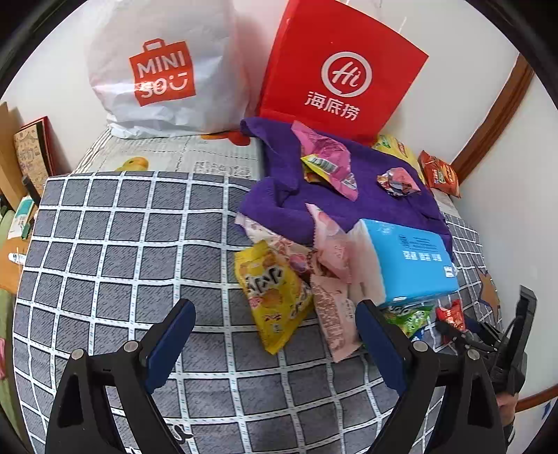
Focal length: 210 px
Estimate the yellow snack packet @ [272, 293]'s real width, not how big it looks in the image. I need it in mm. 46 millimeters or so.
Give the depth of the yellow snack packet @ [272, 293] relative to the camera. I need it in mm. The depth is 152 millimeters.
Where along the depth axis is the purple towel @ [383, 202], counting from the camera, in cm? It's 32.1 centimeters away.
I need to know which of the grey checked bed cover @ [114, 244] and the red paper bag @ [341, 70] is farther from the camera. Probably the red paper bag.
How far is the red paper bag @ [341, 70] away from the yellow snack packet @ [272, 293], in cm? My estimate is 33.1 centimeters.
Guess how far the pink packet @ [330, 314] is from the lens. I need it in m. The depth is 0.168 meters.
